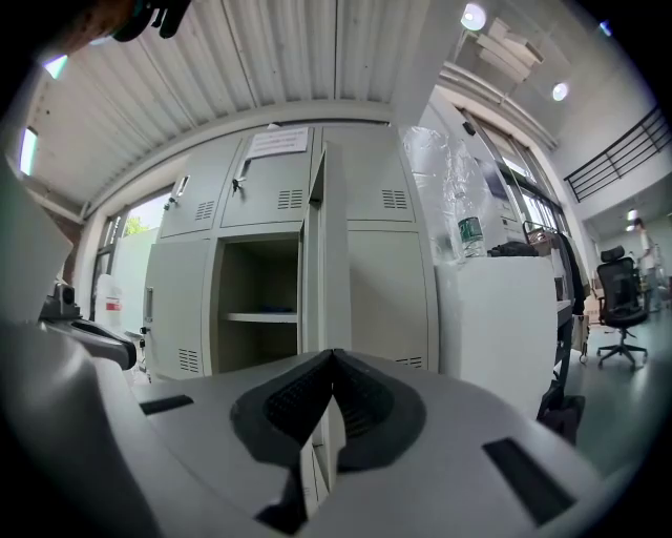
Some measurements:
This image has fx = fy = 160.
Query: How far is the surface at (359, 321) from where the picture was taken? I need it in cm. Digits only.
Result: 34.2
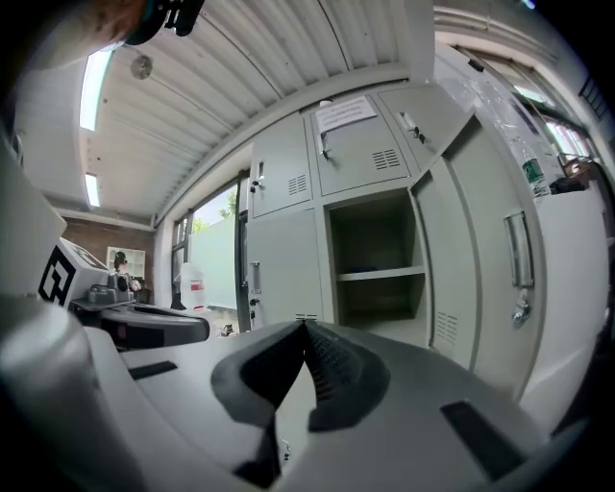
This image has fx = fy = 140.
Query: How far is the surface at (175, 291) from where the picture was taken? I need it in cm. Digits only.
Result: 249.8
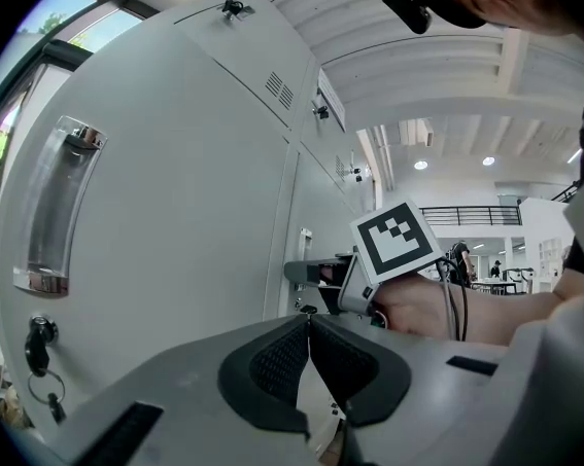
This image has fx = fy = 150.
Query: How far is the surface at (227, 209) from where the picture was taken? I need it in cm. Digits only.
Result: 16.3
